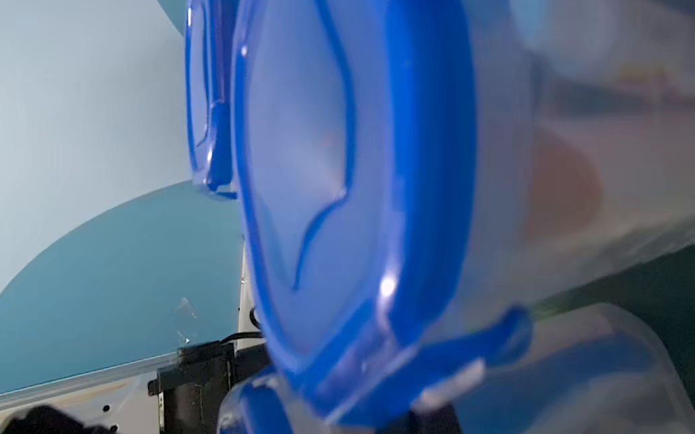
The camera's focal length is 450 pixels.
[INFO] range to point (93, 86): 25.5 inches
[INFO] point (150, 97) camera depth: 26.7 inches
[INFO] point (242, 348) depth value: 22.5 inches
